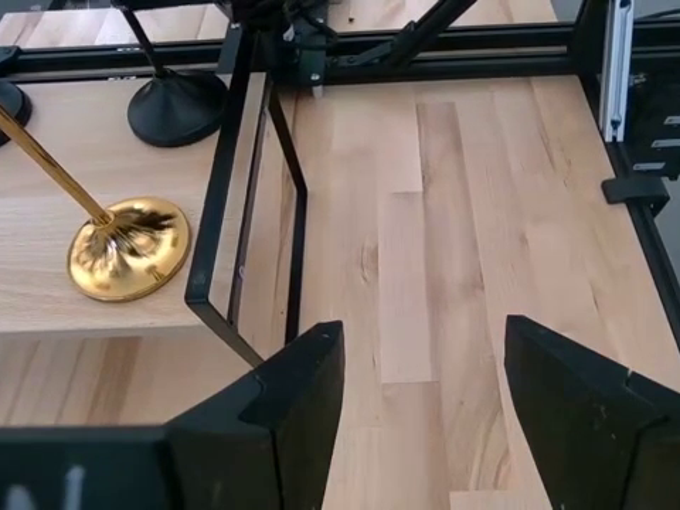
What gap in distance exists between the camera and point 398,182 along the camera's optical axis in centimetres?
46.1

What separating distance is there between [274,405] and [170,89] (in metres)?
0.30

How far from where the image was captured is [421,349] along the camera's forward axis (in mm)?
370

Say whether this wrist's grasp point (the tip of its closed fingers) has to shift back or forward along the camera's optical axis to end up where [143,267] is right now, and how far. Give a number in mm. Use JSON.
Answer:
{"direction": "forward", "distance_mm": 148}

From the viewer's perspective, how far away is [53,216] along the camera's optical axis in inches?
11.51

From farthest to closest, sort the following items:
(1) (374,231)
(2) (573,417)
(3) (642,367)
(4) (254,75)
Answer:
(1) (374,231), (3) (642,367), (4) (254,75), (2) (573,417)

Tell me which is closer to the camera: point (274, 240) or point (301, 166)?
point (274, 240)

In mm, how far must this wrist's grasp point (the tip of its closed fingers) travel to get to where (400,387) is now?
264

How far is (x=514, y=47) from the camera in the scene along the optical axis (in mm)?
534

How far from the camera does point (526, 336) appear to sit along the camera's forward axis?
90 mm

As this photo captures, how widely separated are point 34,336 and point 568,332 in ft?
1.20

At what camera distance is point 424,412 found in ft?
1.13

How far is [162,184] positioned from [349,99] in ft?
0.98

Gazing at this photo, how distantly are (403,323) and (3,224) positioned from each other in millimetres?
280

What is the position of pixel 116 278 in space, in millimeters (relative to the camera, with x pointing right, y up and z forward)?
(-117, -12, 254)

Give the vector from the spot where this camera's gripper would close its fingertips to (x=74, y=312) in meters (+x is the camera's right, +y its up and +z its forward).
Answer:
(-0.161, -0.010, 0.148)

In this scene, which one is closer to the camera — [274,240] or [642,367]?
[642,367]

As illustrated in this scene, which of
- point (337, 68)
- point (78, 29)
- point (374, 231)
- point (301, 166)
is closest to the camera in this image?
point (374, 231)

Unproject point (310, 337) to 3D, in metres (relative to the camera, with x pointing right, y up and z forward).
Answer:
(-0.006, -0.017, 0.093)

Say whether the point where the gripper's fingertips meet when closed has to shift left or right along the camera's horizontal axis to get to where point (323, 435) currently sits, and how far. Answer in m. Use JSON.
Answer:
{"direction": "left", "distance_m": 0.024}

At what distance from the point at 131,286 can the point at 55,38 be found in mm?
555

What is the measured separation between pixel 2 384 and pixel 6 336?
18.3 cm

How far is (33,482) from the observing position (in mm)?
39

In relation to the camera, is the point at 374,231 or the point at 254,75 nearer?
the point at 254,75

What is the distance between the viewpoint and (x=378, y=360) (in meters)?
0.37

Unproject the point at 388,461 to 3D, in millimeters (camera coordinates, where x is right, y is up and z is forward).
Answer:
(36, -150, 331)

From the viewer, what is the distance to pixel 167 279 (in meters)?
0.26
